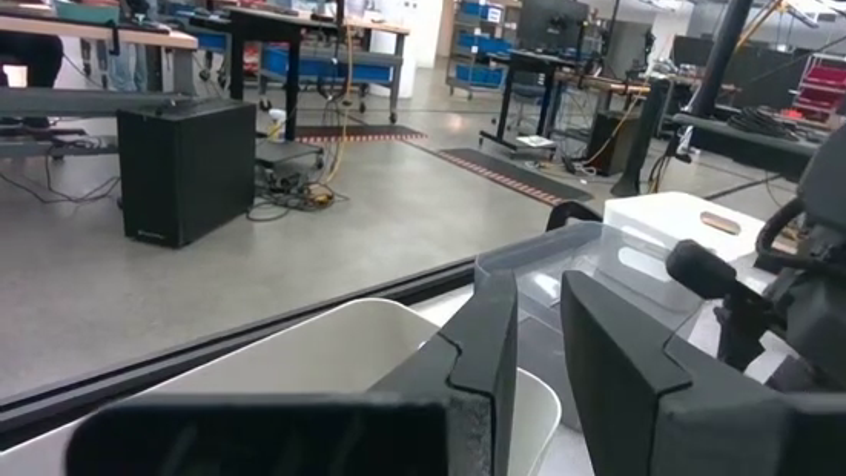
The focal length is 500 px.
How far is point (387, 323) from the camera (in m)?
0.293
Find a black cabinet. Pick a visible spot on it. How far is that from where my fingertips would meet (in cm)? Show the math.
Where the fingertips would meet: at (541, 291), depth ≈ 11.0 cm
Black cabinet: at (183, 168), depth ≈ 201.4 cm
Ahead = object depth - fingertip depth = 201.4 - 11.0 = 190.4 cm
Right of the fingertips ≈ -128.3 cm
Down from the fingertips ≈ -16.7 cm
Total distance = √(ahead² + right² + down²) = √(190.4² + (-128.3)² + (-16.7)²) = 230.2 cm
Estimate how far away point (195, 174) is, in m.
2.101
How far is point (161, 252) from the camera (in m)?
2.058
